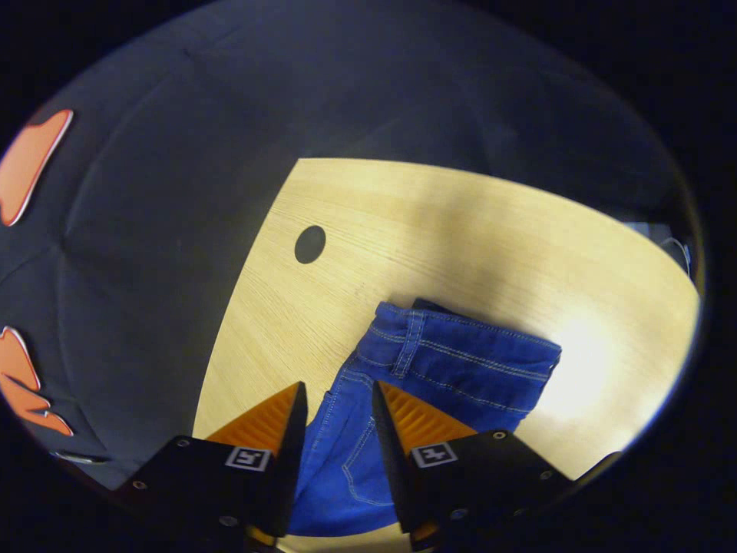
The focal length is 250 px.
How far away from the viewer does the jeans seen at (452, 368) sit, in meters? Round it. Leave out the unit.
0.15

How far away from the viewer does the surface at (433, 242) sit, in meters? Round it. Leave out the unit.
0.20

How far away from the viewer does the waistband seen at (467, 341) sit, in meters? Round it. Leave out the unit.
0.15

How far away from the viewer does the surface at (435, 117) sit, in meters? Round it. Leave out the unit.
0.36

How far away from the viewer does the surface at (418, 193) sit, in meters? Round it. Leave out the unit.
0.22

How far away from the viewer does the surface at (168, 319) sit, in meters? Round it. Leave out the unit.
0.26

